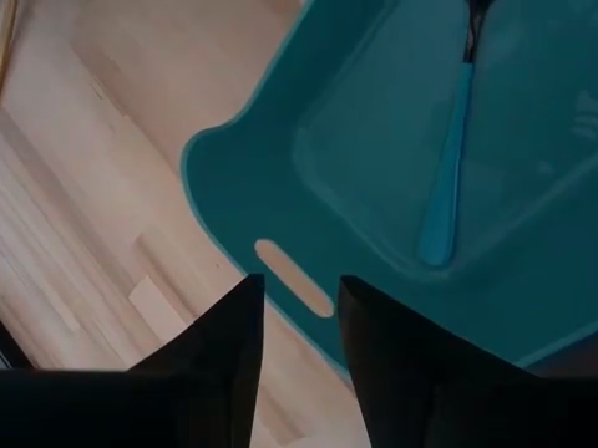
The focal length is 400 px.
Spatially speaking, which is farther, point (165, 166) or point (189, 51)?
point (165, 166)

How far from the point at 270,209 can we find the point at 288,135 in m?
0.045

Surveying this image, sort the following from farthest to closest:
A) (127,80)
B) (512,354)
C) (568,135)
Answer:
(127,80)
(568,135)
(512,354)

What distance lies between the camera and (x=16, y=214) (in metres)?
0.393

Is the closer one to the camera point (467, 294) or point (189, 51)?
point (467, 294)

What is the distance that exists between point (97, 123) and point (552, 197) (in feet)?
0.980

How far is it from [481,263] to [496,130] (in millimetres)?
65

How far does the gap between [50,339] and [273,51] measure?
16.35 inches

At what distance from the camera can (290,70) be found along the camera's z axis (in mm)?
182

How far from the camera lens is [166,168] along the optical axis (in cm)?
28.3

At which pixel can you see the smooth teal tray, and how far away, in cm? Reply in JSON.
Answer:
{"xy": [243, 162], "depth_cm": 19.3}

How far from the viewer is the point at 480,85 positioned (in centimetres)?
18.6

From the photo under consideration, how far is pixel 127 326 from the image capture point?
1.190 ft

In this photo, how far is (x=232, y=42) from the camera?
23.3 cm

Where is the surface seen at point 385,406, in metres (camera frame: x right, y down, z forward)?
(0.016, 0.034, 0.077)

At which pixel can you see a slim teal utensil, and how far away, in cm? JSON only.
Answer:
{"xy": [446, 187], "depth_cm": 20.4}

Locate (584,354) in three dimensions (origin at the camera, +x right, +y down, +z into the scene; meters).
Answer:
(0.137, 0.063, 0.201)

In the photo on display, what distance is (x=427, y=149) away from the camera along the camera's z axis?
0.666ft

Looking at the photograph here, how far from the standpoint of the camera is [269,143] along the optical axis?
0.682ft
